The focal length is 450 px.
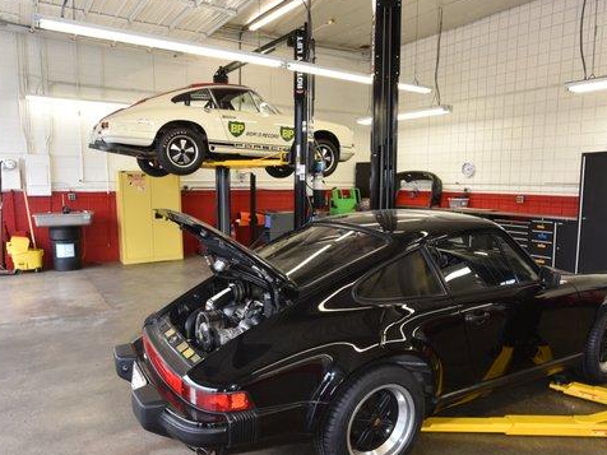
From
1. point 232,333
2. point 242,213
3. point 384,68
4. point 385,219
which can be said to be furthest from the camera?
point 242,213

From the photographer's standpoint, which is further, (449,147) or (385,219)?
(449,147)

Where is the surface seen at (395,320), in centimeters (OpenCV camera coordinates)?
(43, 43, 209)

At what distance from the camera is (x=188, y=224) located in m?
2.14

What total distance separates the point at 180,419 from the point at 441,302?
134 cm

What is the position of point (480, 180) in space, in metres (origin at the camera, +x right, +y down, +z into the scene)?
(3.60, -0.96, 9.21)

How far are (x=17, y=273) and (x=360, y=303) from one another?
7.23 meters

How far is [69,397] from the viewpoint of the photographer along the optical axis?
306cm

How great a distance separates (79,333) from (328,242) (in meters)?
3.10

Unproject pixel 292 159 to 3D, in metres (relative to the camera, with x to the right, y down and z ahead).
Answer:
(-0.15, -0.97, 6.51)

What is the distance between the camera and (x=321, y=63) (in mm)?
10683

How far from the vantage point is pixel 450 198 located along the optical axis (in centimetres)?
970

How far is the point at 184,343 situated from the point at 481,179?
27.2 feet

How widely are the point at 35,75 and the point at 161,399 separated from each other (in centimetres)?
778

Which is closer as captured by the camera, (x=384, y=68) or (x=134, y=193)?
(x=384, y=68)

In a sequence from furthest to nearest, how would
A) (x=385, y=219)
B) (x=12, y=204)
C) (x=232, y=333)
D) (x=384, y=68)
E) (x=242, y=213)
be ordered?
1. (x=242, y=213)
2. (x=12, y=204)
3. (x=384, y=68)
4. (x=385, y=219)
5. (x=232, y=333)

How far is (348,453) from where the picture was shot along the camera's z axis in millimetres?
2008

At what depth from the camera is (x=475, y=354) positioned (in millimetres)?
2376

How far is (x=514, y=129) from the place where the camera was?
858 centimetres

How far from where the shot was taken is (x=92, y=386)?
10.6 feet

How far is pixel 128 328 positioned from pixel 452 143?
25.4 ft

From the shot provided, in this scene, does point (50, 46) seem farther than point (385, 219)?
Yes

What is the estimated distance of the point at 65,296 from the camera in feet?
19.3
